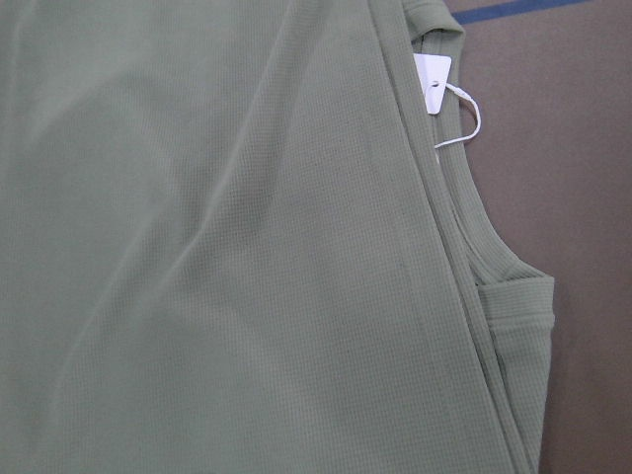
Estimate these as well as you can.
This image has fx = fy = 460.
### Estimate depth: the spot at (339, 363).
Roughly 0.246m from the viewpoint.

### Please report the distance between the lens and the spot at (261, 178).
The depth is 0.285m.

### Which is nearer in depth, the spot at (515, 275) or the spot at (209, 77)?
Going with the spot at (515, 275).

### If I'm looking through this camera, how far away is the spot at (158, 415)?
Around 0.258m.

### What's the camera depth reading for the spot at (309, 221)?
The depth is 0.272m.

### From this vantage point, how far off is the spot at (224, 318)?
It's about 0.265m away.

